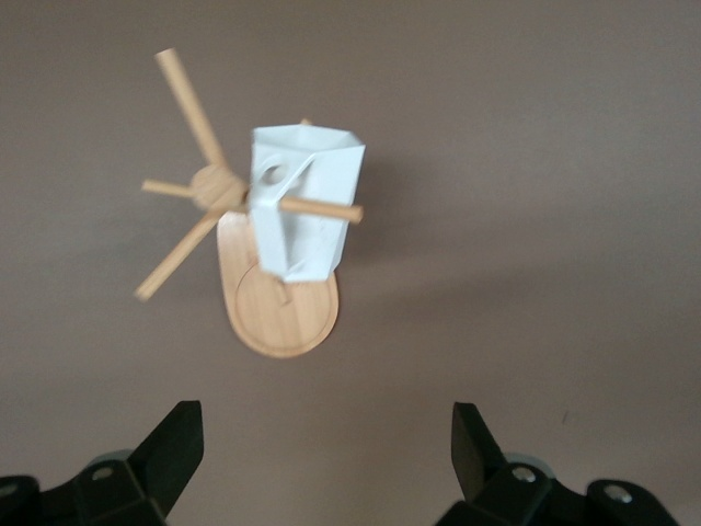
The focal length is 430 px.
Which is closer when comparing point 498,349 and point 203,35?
point 203,35

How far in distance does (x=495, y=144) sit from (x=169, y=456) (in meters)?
0.529

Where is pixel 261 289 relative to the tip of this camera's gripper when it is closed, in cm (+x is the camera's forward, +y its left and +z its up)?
(36.2, 10.4, 3.5)

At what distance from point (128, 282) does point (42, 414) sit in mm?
200

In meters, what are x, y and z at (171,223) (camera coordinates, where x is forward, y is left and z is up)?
(0.519, 0.224, 0.055)

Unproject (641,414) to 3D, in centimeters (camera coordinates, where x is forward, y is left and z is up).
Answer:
(60.2, -41.1, -21.0)

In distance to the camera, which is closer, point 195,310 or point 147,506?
point 147,506

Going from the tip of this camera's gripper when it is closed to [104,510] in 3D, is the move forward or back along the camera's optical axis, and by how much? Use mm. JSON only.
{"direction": "back", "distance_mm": 75}

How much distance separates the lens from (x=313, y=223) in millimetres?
309

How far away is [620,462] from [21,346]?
81.8cm

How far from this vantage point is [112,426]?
53.6cm

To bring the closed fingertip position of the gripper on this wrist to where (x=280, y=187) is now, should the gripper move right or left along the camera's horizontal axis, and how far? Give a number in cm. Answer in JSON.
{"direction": "left", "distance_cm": 3.6}

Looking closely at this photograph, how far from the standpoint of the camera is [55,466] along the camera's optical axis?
1.753 feet

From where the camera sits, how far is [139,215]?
0.515 meters

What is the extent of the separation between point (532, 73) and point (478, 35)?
86 millimetres

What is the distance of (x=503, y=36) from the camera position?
533 mm

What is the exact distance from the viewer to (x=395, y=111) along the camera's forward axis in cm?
53.0

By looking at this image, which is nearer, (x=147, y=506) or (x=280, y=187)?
(x=147, y=506)

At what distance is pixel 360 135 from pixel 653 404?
1.832 feet

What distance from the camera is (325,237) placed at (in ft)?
1.051

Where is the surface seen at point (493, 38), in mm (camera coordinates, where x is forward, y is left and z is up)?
(532, -176, 289)

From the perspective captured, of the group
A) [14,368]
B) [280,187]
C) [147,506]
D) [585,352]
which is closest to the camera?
[147,506]

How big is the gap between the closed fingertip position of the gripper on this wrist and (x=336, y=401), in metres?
0.412

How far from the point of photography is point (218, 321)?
0.536 m

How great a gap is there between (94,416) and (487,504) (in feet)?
1.920

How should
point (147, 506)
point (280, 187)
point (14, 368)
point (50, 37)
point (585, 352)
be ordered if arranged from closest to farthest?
point (147, 506) < point (280, 187) < point (50, 37) < point (14, 368) < point (585, 352)

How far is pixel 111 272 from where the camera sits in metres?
0.518
